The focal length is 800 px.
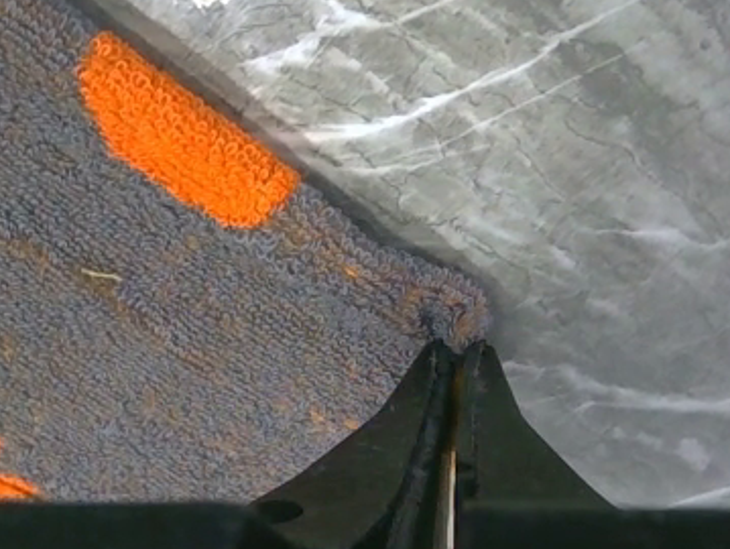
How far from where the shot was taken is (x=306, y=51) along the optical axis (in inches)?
5.03

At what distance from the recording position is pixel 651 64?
11.7 centimetres

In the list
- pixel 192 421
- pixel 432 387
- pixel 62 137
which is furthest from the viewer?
pixel 192 421

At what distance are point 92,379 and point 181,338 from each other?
0.022m

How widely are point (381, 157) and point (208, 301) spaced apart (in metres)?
0.043

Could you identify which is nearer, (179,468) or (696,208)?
(696,208)

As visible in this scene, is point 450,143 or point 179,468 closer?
point 450,143

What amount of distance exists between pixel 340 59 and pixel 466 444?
6.5 centimetres

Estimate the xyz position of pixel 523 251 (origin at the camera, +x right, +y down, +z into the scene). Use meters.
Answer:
(0.028, -0.004, 0.137)

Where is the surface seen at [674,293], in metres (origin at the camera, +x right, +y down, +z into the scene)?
(0.055, 0.003, 0.136)

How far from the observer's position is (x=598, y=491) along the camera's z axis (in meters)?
0.162

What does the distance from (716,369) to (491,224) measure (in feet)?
0.168

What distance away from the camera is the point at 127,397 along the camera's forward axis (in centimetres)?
16.6

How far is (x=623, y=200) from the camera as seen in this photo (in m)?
0.129

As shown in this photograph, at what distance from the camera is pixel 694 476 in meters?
0.155

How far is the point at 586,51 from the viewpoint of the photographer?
0.118 meters

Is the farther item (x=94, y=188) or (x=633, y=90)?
(x=94, y=188)

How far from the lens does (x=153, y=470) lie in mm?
175

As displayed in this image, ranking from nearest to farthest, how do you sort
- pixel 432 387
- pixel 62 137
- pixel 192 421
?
pixel 432 387
pixel 62 137
pixel 192 421

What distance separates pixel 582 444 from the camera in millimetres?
156

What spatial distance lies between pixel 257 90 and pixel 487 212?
4.2cm

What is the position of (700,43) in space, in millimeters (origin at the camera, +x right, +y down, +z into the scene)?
(50, -35, 114)
